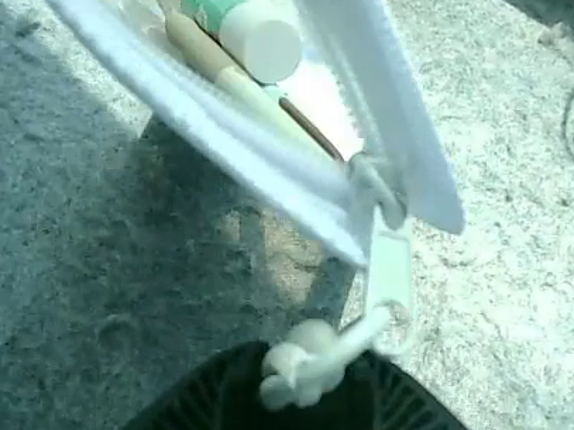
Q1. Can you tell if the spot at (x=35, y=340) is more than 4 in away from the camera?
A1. yes

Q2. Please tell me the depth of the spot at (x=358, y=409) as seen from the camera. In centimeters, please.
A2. 11.2 cm

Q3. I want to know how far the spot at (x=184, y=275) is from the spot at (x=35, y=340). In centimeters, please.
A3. 6.1 cm

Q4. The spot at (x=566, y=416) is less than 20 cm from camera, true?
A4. no

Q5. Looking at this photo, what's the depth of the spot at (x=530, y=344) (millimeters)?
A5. 262 mm

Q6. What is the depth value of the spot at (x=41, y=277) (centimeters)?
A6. 26.9 cm

